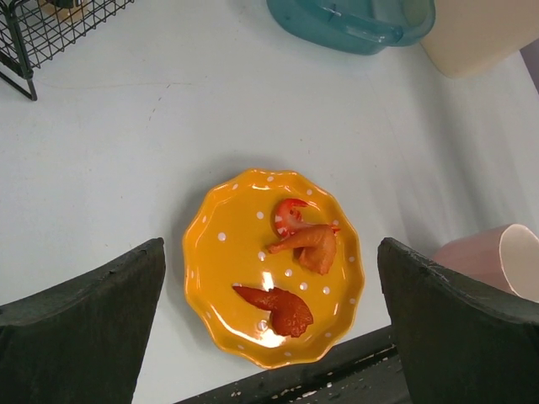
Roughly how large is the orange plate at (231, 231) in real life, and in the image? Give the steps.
Actual size: about 19.1 cm
Edges: (269, 172), (278, 366)
Apparent size = sqrt((278 - 269)^2 + (366 - 172)^2) = 194 px
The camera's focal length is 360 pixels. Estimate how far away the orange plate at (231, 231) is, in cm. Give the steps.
Distance = focal length * actual size / apparent size = 360 * 19.1 / 194 = 35.4 cm
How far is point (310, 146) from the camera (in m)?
0.445
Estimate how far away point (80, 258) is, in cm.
30.9
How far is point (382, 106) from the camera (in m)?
0.520
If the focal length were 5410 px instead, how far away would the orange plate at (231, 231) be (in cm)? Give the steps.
Distance = focal length * actual size / apparent size = 5410 * 19.1 / 194 = 532.6 cm
